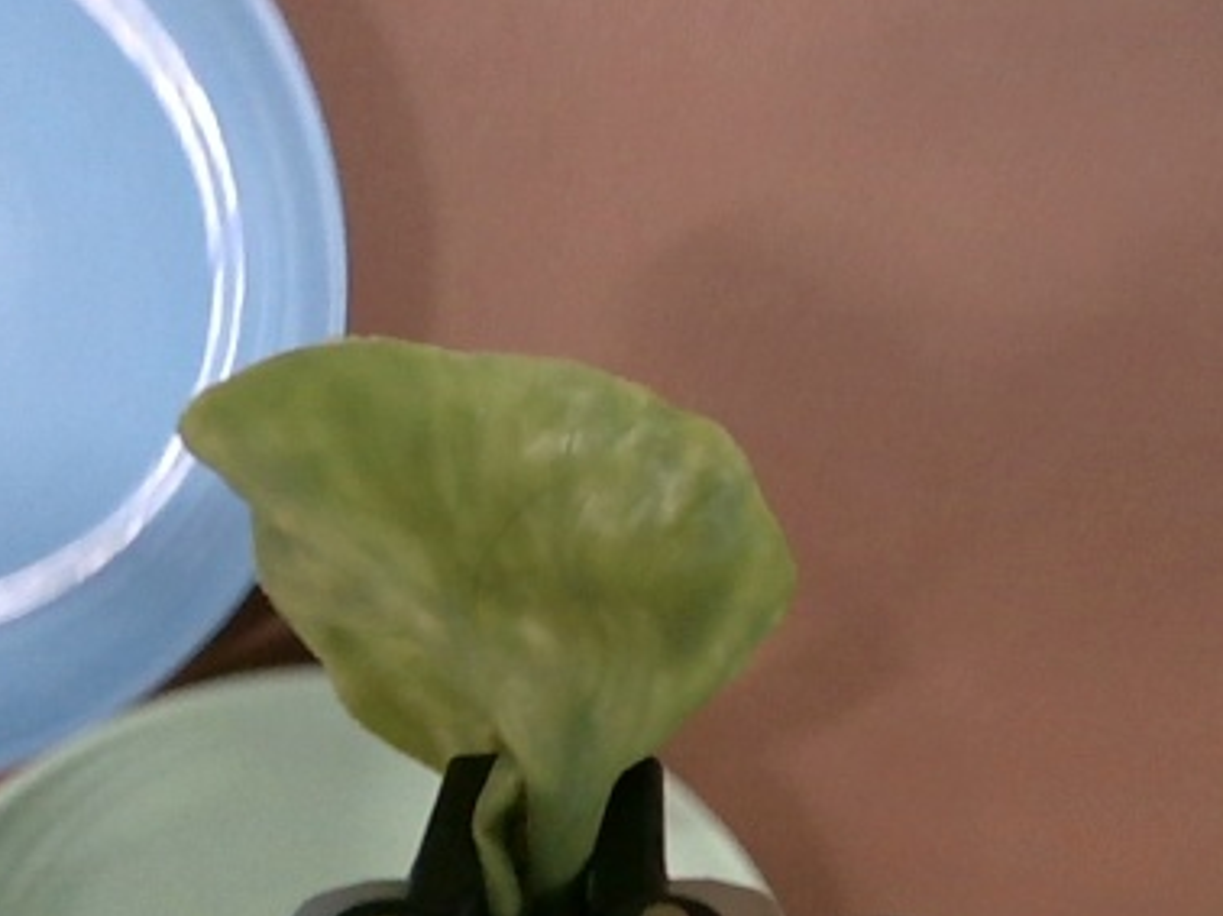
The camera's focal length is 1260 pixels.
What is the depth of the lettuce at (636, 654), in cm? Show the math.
Real size ~ 4.9 cm
Endpoints: (407, 749), (789, 591)
Apparent size = sqrt((789 - 407)**2 + (749 - 591)**2) = 413 px
Distance from the camera = focal length * real size / apparent size = 1260 * 4.9 / 413 = 14.9 cm
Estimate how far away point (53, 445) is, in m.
0.241
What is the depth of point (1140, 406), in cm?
26.6
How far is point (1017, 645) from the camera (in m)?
0.273
